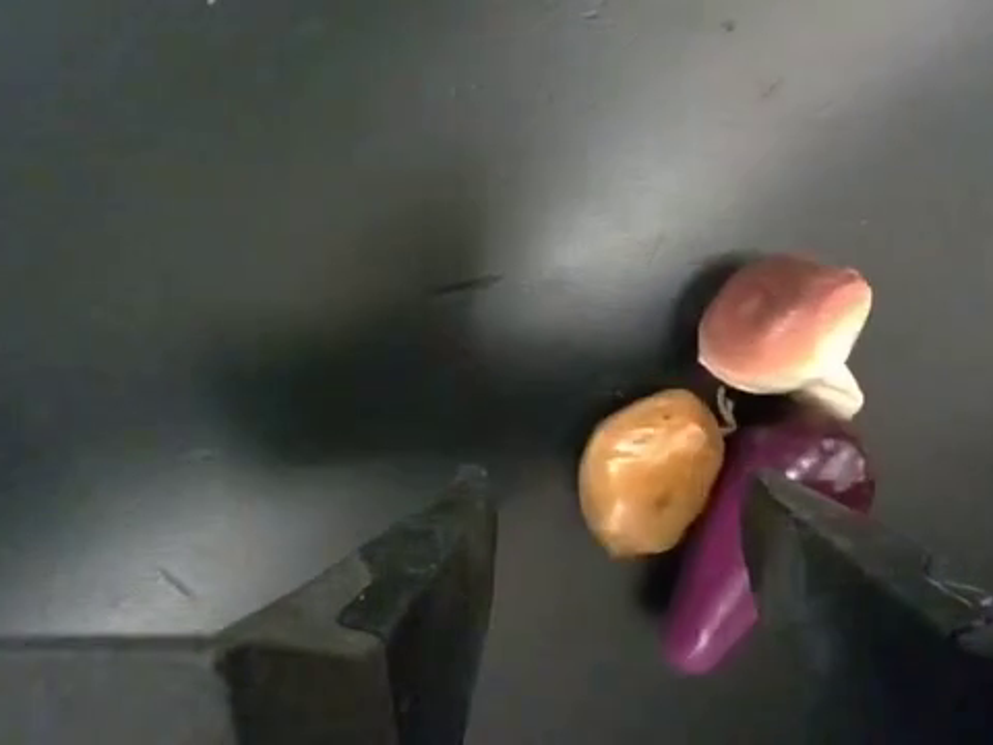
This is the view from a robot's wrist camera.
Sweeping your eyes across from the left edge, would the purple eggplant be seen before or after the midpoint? after
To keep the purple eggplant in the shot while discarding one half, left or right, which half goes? left
